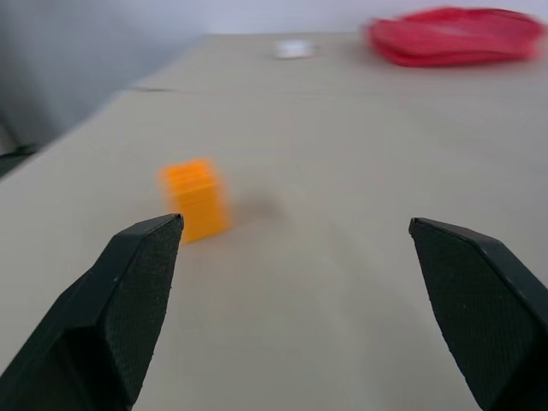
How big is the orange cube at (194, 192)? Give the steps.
True size ≈ 4.6 cm
Edges: (185, 163), (209, 236)
Apparent size = √((209 − 185)² + (236 − 163)²) = 77 px
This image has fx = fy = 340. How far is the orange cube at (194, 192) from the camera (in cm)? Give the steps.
Depth = focal length × true size ÷ apparent size = 340 × 4.6 ÷ 77 = 20.3 cm
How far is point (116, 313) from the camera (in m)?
0.061
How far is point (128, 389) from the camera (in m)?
0.064
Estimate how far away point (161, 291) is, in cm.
8.3
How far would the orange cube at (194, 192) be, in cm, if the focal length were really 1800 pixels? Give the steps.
Depth = focal length × true size ÷ apparent size = 1800 × 4.6 ÷ 77 = 107.5 cm
